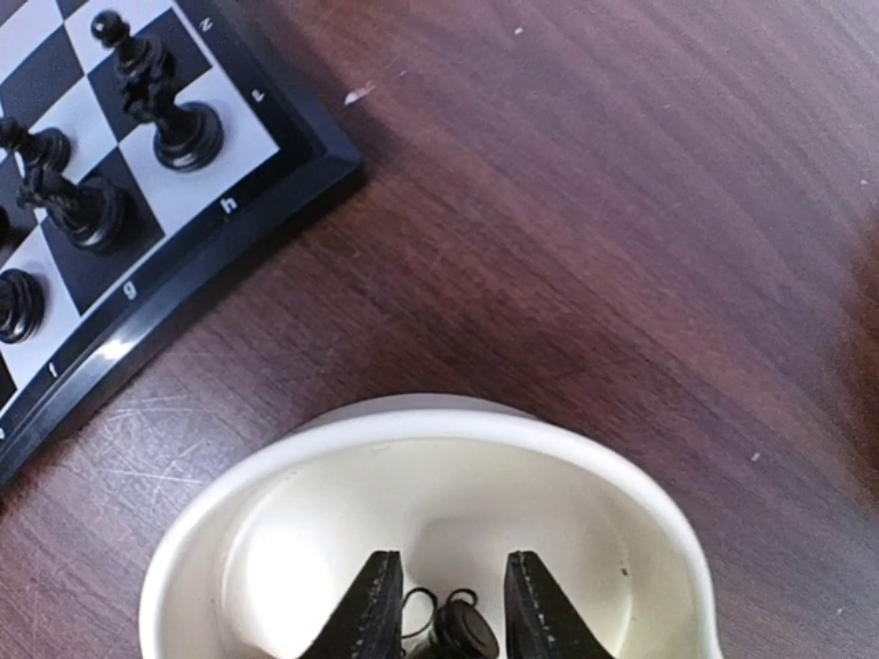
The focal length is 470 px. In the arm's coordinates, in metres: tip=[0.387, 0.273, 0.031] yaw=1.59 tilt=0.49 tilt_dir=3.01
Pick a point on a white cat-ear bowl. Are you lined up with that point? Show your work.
White cat-ear bowl: at (453, 481)
Where the gripper would land: (449, 553)
Error right in the image ≈ 0.001 m
Error up in the image ≈ 0.020 m
Image right, in the arm's axes = (cos(yaw), sin(yaw)) = (cos(1.59), sin(1.59)) = (-0.019, 1.000)
Image up, in the arm's axes = (-sin(yaw), cos(yaw)) = (-1.000, -0.019)
Move = error right × image right + error up × image up = 0.001 × (-0.019, 1.000) + 0.020 × (-1.000, -0.019) = (-0.020, 0.001) m
Target = tip + move = (0.387, 0.273) + (-0.020, 0.001) = (0.367, 0.274) m
Distance to move = √((-0.020)² + 0.001²) = 0.02002 m
Lined up (within 0.02 m)? 0.02002 ≥ 0.02, so no
